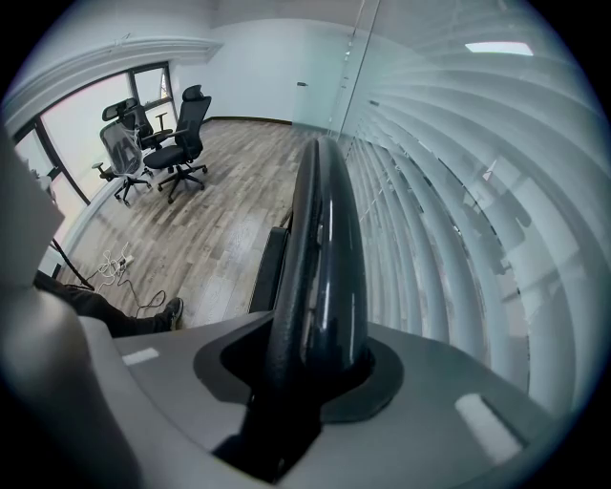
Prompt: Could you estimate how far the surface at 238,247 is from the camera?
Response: approximately 4 feet

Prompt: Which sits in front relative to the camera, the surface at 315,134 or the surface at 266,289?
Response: the surface at 266,289

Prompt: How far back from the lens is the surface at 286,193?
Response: approximately 5 feet

